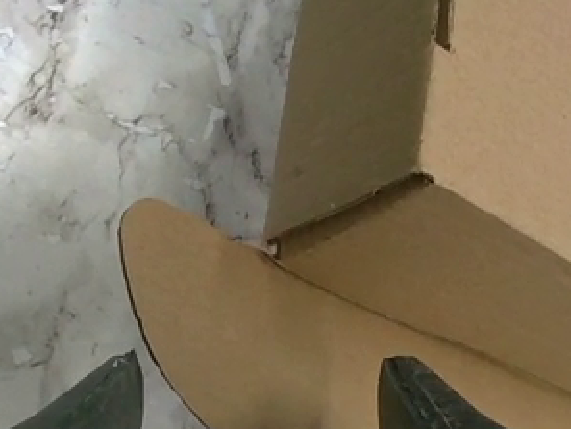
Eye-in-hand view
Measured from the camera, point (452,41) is 155 mm away.
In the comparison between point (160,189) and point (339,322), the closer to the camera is point (339,322).
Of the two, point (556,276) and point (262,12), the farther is point (262,12).
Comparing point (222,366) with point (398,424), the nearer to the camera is point (398,424).
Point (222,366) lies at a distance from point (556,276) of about 75 mm.
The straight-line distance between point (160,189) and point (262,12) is 107 mm.
